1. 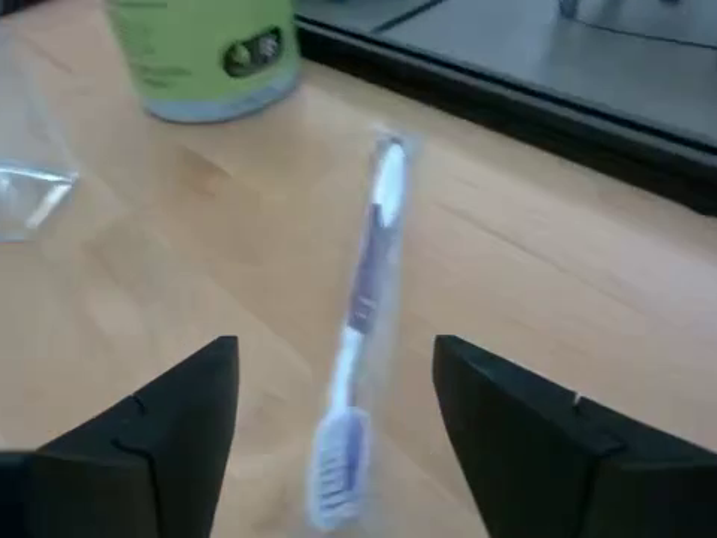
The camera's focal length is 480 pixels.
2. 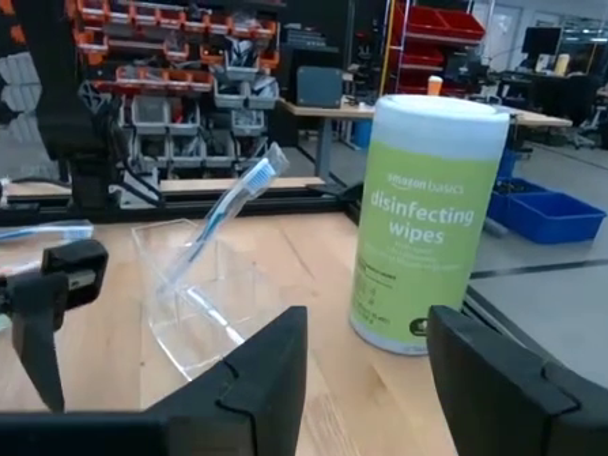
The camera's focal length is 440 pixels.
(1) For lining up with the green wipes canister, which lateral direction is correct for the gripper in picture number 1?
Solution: left
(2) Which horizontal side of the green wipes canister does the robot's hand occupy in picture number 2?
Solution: left
